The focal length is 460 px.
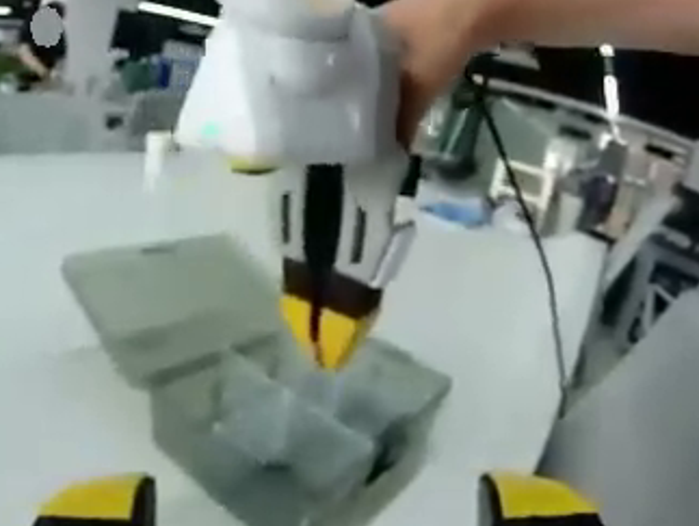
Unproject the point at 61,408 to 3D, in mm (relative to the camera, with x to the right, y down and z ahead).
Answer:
(-182, 92, 241)

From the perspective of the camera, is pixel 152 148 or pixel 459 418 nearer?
pixel 459 418

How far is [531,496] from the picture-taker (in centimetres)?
9.1

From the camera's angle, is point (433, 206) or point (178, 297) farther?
point (433, 206)

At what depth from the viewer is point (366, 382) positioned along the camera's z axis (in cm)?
28.7

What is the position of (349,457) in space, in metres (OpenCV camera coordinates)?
(0.001, 0.095, 0.213)

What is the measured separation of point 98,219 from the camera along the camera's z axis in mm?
588

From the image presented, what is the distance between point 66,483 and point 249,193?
81.2cm

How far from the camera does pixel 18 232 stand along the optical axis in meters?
0.477

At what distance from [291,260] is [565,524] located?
19.0 cm

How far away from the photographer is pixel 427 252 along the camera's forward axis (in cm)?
81.3

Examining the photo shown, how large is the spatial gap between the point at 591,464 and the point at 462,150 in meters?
2.039

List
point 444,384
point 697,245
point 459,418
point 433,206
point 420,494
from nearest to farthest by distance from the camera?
point 420,494
point 444,384
point 459,418
point 433,206
point 697,245

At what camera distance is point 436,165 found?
2.061 metres

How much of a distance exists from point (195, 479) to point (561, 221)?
1.683 m

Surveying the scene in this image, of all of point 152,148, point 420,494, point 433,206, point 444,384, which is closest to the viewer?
point 420,494

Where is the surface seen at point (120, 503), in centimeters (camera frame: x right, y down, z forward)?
(-5.0, 5.3, 8.3)

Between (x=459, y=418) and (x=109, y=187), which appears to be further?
(x=109, y=187)

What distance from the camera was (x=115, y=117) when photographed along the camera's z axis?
2659mm

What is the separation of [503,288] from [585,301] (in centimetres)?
19.9

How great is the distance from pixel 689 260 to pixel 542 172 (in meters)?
2.097

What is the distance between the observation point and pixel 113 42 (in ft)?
10.305

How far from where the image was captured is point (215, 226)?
0.686 metres
